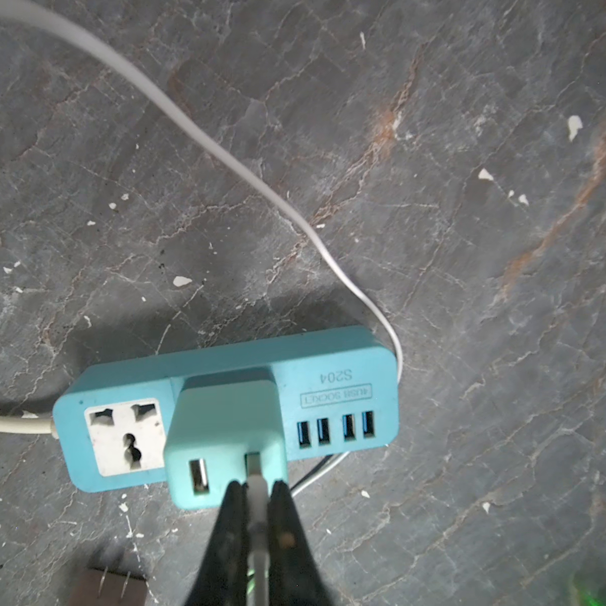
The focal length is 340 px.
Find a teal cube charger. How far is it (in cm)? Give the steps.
Pixel: (225, 423)
Endpoints: (164, 447), (283, 431)
Span in the image = sqrt((283 - 164)**2 + (447 - 431)**2) = 120 px
Real span ~ 3.9 cm
Distance from the camera = focal length * real span / span in the image = 340 * 3.9 / 120 = 11.1 cm
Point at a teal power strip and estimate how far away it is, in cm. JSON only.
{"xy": [330, 371], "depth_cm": 15.6}
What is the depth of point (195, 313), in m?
0.178
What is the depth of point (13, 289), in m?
0.170
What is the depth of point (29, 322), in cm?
17.4
